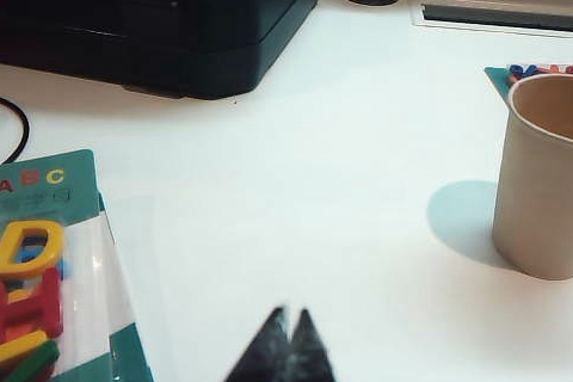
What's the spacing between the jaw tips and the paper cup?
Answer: 20.6 centimeters
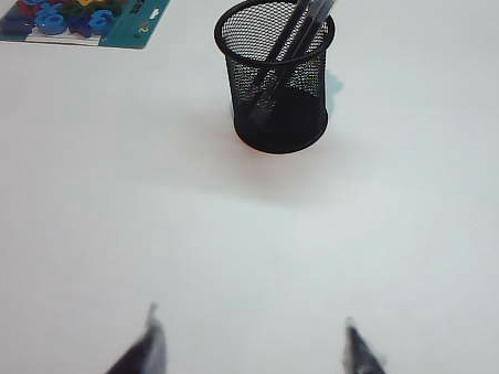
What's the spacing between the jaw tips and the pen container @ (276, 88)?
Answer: 28.8 centimeters
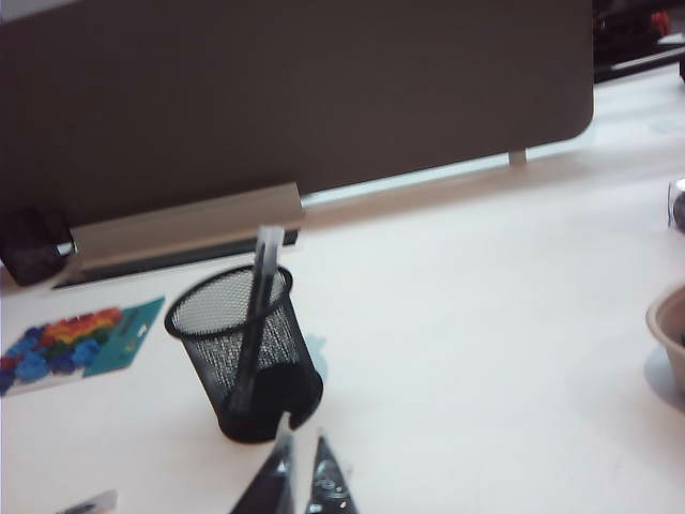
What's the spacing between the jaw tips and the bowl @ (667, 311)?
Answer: 29.7 centimeters
